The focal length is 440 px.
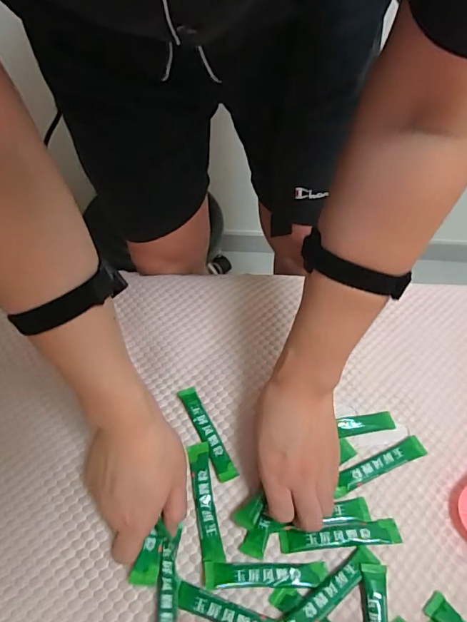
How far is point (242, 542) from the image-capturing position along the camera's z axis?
436 mm

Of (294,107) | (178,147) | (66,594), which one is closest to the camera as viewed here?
(66,594)

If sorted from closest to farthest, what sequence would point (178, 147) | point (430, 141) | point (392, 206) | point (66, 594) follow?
point (430, 141)
point (392, 206)
point (66, 594)
point (178, 147)

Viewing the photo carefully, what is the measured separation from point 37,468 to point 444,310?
0.56 meters

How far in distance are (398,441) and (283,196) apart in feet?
1.11

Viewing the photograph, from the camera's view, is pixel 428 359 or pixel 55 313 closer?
pixel 55 313

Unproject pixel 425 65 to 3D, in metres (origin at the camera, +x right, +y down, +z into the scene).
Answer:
(0.114, -0.146, 0.262)

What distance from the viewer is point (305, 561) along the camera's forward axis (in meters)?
0.43

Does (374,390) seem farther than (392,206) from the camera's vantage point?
Yes

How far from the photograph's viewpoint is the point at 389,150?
29.5 centimetres

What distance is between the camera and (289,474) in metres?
0.40

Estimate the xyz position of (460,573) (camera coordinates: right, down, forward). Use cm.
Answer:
(22.3, 25.8, 43.2)

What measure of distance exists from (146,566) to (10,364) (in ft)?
0.98

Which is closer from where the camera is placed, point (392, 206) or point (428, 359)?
point (392, 206)

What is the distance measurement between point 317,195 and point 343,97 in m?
0.14

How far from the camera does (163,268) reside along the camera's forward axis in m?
0.62

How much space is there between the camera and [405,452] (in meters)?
0.48

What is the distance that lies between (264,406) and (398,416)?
200 mm

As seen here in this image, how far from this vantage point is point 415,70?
26.6 cm

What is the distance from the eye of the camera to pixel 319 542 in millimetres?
432

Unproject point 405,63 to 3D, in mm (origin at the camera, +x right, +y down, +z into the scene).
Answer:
(106, -152, 269)

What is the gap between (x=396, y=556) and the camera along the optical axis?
0.44m

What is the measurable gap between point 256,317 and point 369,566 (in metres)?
0.31
